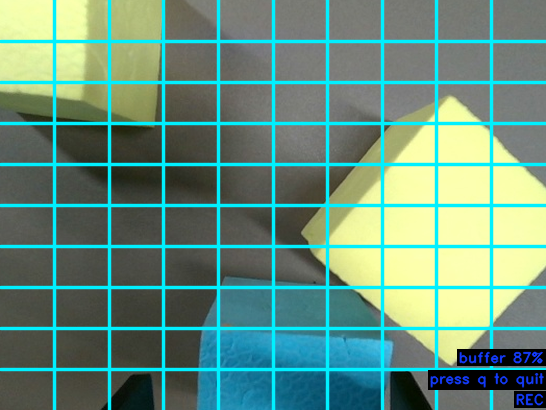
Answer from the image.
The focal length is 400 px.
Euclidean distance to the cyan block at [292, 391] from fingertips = 4.7 centimetres
